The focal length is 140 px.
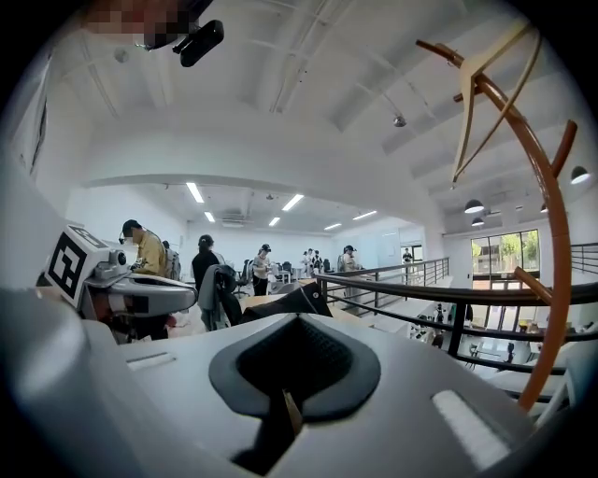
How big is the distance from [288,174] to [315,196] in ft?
1.794

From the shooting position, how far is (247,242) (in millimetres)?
5717

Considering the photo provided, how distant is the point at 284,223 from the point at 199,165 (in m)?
4.179

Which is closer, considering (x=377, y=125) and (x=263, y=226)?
(x=377, y=125)

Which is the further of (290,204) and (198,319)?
(290,204)

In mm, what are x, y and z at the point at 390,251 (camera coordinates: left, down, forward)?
(-3502, 360, 4875)

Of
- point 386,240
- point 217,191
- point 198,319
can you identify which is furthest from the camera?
point 386,240

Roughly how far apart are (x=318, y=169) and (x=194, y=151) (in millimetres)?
1646

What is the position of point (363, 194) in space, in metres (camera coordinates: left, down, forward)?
(-1.171, -0.858, 2.341)

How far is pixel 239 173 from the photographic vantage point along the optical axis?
1479mm

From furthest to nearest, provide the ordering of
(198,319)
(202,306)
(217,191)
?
(217,191) → (198,319) → (202,306)

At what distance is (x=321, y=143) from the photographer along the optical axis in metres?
2.006

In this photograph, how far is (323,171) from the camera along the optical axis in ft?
6.497

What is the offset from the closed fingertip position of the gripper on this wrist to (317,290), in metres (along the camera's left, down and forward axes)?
(-0.050, 0.061, 0.213)

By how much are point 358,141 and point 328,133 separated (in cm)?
79.9

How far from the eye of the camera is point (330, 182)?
2017mm

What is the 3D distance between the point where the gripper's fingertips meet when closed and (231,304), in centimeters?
95.4

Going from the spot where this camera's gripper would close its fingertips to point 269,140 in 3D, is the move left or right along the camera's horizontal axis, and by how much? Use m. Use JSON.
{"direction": "left", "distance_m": 0.389}

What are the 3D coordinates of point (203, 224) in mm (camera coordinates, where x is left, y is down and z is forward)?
(3927, -730, 5145)

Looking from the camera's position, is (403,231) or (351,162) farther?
(403,231)

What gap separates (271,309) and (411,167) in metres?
4.905

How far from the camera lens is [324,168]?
6.535ft

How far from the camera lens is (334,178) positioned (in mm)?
2064

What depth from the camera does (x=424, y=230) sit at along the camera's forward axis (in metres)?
3.875

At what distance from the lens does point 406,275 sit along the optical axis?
2950 millimetres

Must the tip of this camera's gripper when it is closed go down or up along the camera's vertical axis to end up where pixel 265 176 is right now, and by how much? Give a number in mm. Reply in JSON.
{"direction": "up", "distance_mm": 851}

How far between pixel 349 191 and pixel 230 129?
1.987 metres
